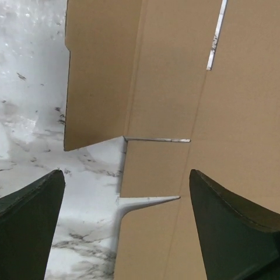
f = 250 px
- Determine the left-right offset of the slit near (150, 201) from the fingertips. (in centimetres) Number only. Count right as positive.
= +1.9
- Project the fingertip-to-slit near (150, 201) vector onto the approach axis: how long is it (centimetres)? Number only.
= 3.0
